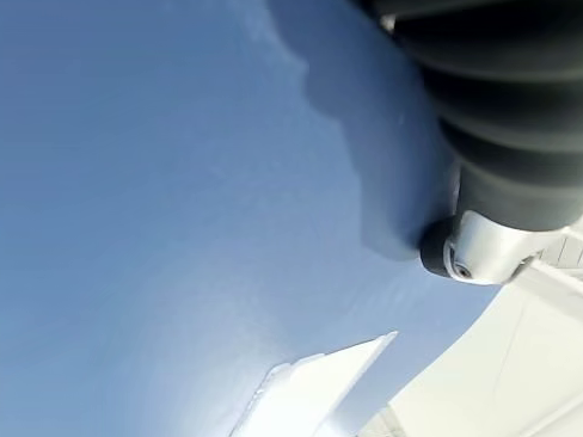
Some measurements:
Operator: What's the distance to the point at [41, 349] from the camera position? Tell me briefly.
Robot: Close to 8.0 cm.
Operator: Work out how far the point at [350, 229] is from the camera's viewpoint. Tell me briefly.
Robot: Its depth is about 10.5 cm.
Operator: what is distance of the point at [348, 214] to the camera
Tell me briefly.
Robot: Depth: 10.0 cm.
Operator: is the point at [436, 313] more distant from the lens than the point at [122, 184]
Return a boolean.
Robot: true
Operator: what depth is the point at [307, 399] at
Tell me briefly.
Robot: The depth is 15.9 cm.
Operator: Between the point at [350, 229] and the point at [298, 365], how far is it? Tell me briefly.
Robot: roughly 6.5 cm
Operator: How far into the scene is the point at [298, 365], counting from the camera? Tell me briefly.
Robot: Close to 14.0 cm.
